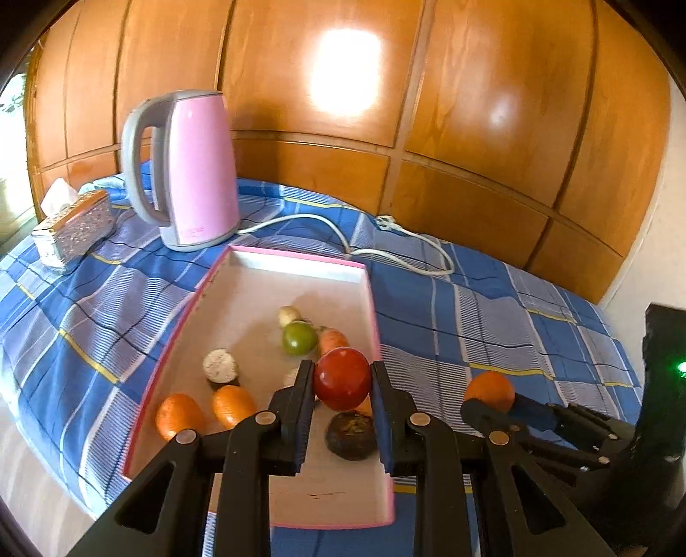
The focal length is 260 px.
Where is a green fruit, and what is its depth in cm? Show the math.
Location: (299, 337)
Endpoints: (282, 338), (317, 338)
Size in pixels = 317 − 282 = 35 px
Physical size ≈ 3.3 cm
Depth = focal length × physical size ÷ size in pixels = 260 × 3.3 ÷ 35 = 24.5 cm
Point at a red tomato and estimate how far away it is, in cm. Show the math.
Location: (341, 374)
Endpoints: (314, 379), (370, 379)
Size in pixels = 370 − 314 = 56 px
Physical size ≈ 2.4 cm
Depth = focal length × physical size ÷ size in pixels = 260 × 2.4 ÷ 56 = 11.1 cm
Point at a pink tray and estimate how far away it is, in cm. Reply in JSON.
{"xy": [232, 312], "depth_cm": 27.7}
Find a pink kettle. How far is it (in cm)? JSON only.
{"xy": [194, 211], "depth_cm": 32.3}
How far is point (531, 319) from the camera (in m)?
0.378
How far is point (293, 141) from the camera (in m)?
0.451
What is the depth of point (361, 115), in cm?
40.1
